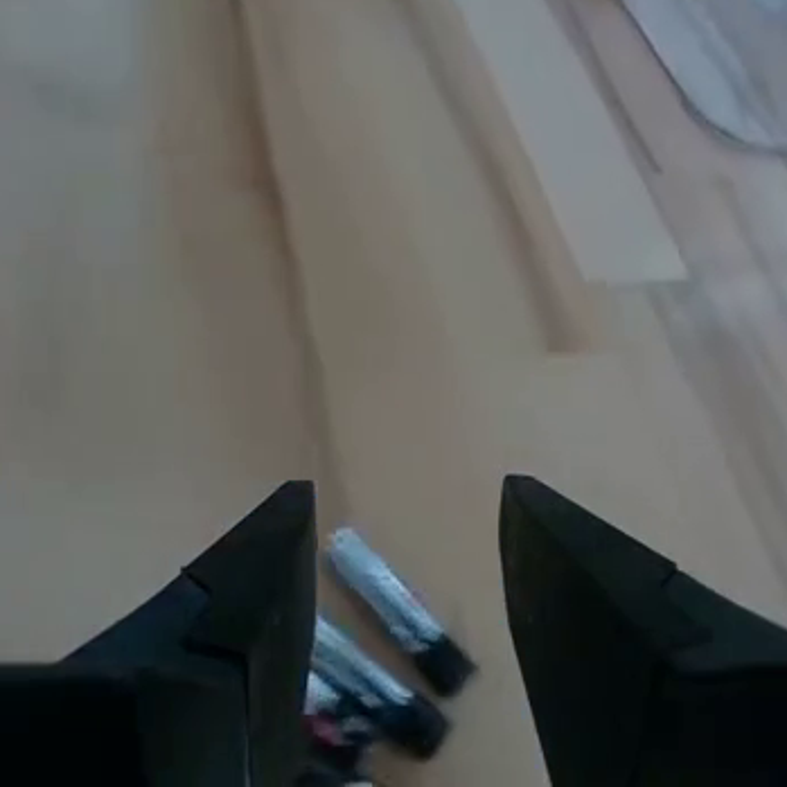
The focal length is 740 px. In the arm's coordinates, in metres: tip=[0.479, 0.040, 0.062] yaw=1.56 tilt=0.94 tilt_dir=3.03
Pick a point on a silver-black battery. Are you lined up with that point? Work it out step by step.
Silver-black battery: at (416, 630)
Where the gripper would land if it went straight down: (329, 625)
Error right in the image ≈ 0.019 m
Error up in the image ≈ -0.002 m
Image right, in the arm's axes = (cos(yaw), sin(yaw)) = (cos(1.56), sin(1.56)) = (0.011, 1.000)
Image up, in the arm's axes = (-sin(yaw), cos(yaw)) = (-1.000, 0.011)
Move = error right × image right + error up × image up = 0.019 × (0.011, 1.000) + (-0.002) × (-1.000, 0.011) = (0.002, 0.019) m
Target = tip + move = (0.479, 0.040) + (0.002, 0.019) = (0.481, 0.059) m
Length of the move = √(0.002² + 0.019²) = 0.019 m
Lined up (within 0.02 m)? 0.019 < 0.02, so yes
